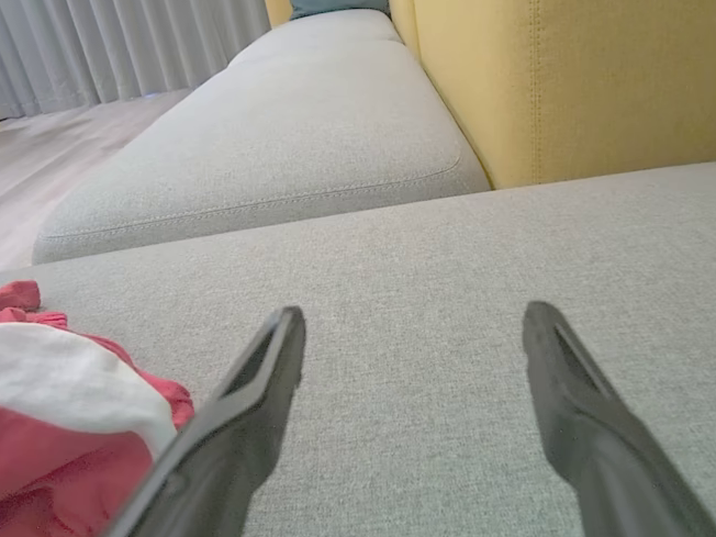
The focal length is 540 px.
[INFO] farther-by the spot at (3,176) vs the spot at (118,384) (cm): 223.3
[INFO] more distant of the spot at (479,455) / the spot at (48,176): spot at (48,176)
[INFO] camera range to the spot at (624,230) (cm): 32.7
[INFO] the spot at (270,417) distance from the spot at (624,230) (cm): 30.4
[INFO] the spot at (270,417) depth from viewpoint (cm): 8.8
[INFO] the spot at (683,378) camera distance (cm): 21.2
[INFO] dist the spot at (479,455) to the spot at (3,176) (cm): 274.1
